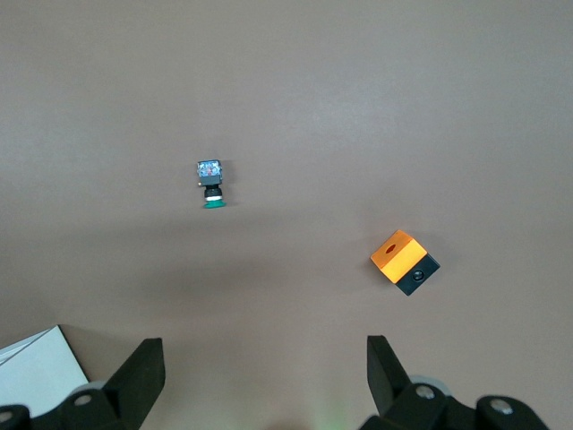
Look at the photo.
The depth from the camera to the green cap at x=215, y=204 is 58.2 cm.
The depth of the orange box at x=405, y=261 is 54.5 cm.
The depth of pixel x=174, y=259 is 62.6 cm.
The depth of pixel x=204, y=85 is 57.3 cm.
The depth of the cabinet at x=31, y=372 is 56.0 cm.
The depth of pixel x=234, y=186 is 60.3 cm.
